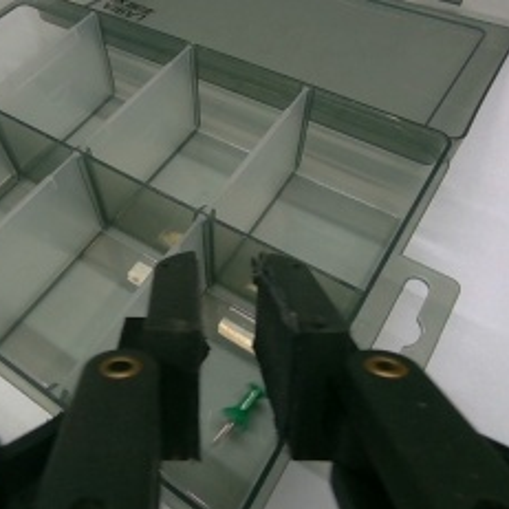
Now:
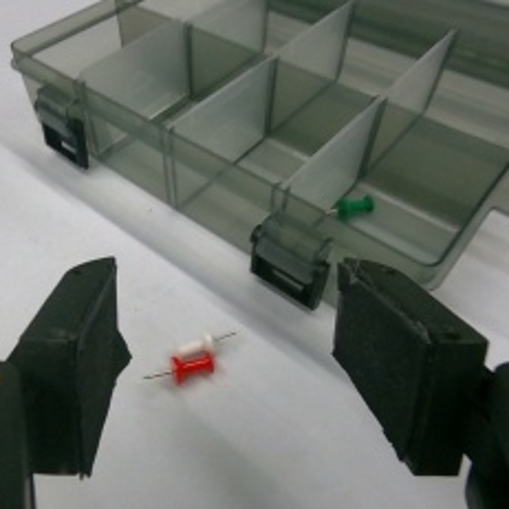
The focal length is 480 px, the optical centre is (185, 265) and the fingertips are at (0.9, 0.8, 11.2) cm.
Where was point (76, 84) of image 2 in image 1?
out of view
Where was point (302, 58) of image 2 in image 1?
[123, 143]
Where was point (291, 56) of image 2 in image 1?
[108, 142]
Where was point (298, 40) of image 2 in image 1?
[122, 112]
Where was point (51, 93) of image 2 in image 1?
out of view
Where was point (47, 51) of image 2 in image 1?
out of view
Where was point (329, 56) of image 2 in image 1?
[168, 127]
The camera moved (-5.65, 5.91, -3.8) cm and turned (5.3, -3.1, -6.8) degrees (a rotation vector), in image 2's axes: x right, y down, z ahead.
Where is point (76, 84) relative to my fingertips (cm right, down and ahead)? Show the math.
Match in image 1: out of view, so can't triangulate
Depth by eye ~ 18.8 cm
Right of the camera = (x - centre x) * depth / focal length = (76 - 185) * 18.8 / 480 = -4.3 cm
Down from the camera = (y - centre y) * depth / focal length = (84 - 265) * 18.8 / 480 = -7.1 cm
From the fingertips = (right, down, depth) - fingertips = (-4.3, -7.1, 18.8) - (0.9, 0.8, 11.2) = (-5.2, -7.9, 7.6) cm
Is that point where the fingertips would close? no
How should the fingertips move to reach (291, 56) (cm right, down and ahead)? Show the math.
Match in image 1: (108, 142)
Lens distortion: small
With the camera's turn undone = (108, 142) rotated by (-5.3, 3.1, 6.8) degrees = (148, 182)
Shift in x = 148 - 291 = -143 px
Pixels from centre = 148 - 185 = -37 px
Depth = (focal length * move right - pixels from centre * move ahead) / shift = (480 * (-5.65) - (-37) * (-3.8)) / (-143) = (-2712 - 140.6) / (-143) = -2852.6 / (-143) = 19.9 cm
Right of the camera = (x - centre x) * depth / focal length = (291 - 185) * 19.9 / 480 = 4.4 cm
Down from the camera = (y - centre y) * depth / focal length = (56 - 265) * 19.9 / 480 = -8.7 cm
From the fingertips = (right, down, depth) - fingertips = (4.4, -8.7, 19.9) - (0.9, 0.8, 11.2) = (3.5, -9.5, 8.7) cm
Is that point where the fingertips would close? no
